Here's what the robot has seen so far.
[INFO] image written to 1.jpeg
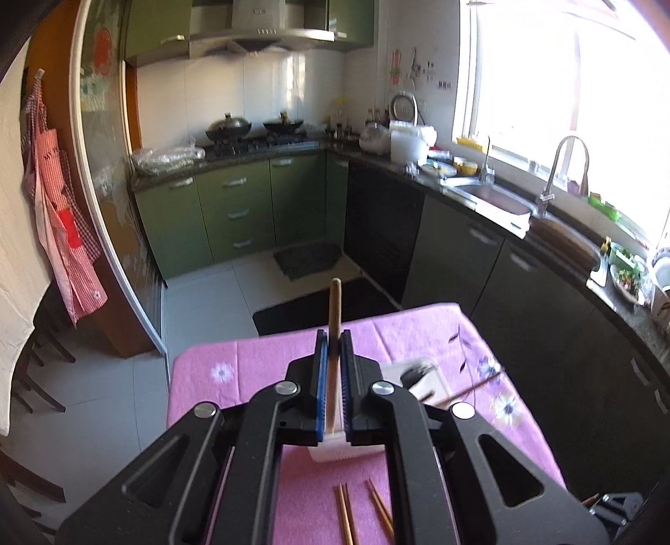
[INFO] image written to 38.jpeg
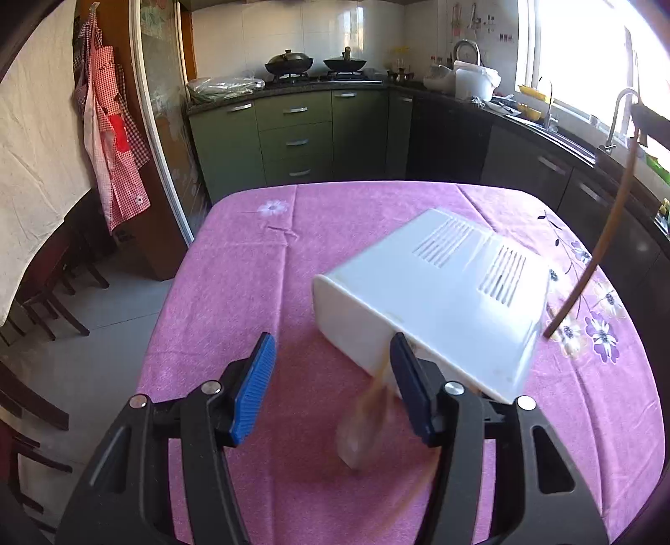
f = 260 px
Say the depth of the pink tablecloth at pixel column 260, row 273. approx. 0.8 ft
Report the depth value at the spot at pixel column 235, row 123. approx. 4.2 ft
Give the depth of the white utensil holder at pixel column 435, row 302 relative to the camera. approx. 0.4 ft
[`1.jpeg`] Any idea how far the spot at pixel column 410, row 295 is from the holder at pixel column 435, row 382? approx. 3.2 ft
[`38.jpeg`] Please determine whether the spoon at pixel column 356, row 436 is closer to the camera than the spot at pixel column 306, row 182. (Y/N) Y
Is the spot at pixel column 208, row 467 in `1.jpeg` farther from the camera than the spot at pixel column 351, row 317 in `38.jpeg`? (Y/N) N
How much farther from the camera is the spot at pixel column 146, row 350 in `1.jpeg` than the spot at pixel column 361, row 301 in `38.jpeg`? 3.3 ft
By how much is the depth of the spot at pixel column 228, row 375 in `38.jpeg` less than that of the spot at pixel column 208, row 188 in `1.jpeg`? 4.3 ft
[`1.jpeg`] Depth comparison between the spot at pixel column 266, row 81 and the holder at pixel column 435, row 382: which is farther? the spot at pixel column 266, row 81
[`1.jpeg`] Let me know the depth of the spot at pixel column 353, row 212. approx. 5.1 ft
